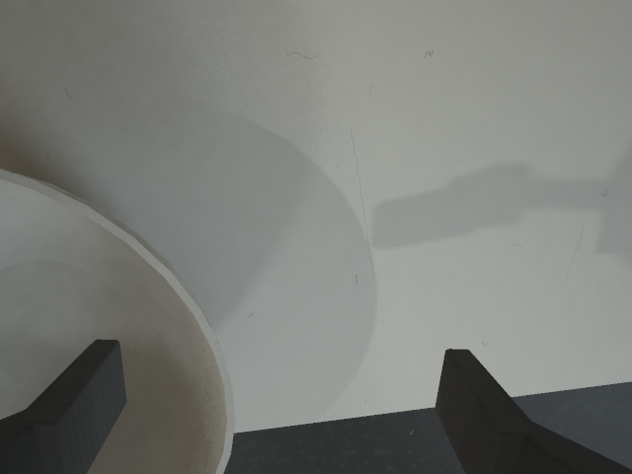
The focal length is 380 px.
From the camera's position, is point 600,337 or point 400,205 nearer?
point 400,205

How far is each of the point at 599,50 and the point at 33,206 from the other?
0.236 metres

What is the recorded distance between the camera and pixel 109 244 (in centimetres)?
15.9

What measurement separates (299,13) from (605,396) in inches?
10.07

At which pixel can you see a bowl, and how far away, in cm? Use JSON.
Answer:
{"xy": [27, 312], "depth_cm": 17.7}

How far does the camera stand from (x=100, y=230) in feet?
0.495

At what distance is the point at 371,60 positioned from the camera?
0.157m

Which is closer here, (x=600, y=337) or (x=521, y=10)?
(x=521, y=10)

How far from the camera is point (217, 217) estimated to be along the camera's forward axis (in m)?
0.173

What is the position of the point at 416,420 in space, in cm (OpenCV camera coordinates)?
(5.6, 10.4, 22.2)

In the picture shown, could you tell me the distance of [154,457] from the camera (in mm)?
183

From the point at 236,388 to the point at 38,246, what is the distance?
0.391 ft

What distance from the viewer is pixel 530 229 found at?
188mm

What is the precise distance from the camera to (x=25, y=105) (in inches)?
5.95

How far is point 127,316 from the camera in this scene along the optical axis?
0.595 ft

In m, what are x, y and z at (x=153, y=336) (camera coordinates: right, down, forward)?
(-0.080, 0.049, 0.184)

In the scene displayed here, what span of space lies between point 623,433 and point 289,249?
0.747 feet

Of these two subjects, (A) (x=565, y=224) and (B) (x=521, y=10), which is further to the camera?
(A) (x=565, y=224)
